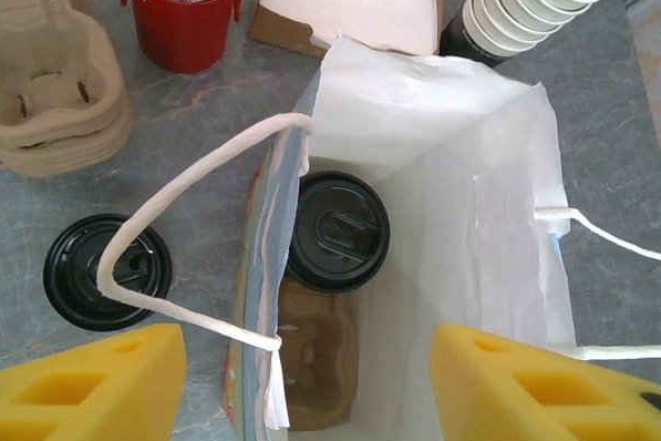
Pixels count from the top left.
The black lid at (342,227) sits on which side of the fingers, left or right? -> right
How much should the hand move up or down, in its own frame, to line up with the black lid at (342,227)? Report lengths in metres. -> down 0.093 m
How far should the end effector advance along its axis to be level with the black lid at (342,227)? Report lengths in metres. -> 0.200 m
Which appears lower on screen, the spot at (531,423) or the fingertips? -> the spot at (531,423)
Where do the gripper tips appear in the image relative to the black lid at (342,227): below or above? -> below
